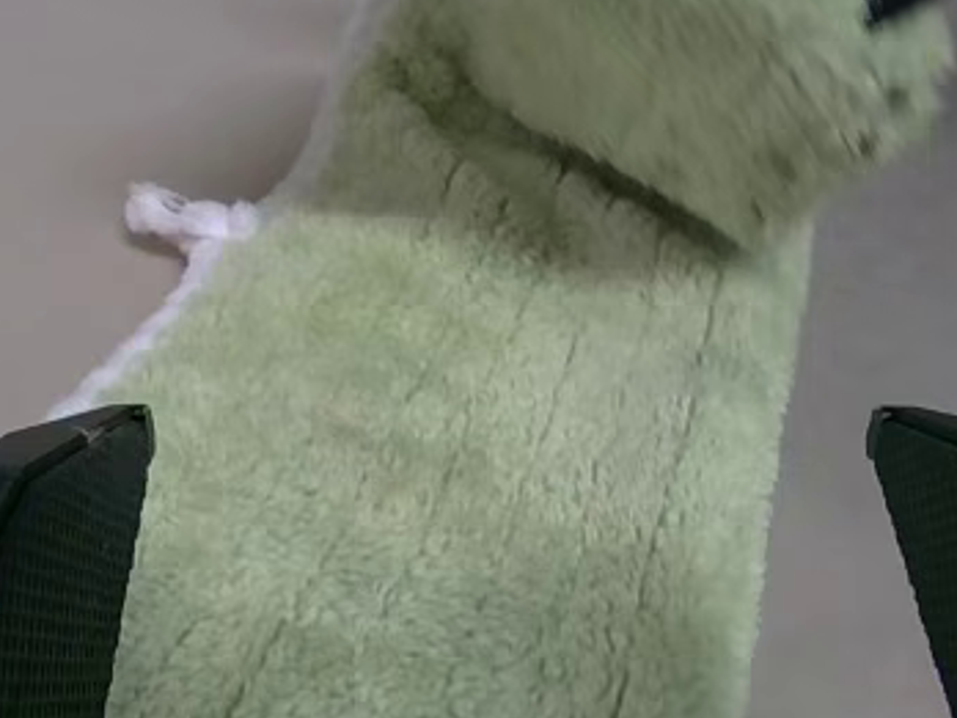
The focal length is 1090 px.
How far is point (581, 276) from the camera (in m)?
0.208
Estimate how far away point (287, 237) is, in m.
0.212
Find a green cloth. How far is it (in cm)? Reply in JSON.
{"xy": [427, 705], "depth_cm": 13.1}
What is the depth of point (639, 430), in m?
0.178
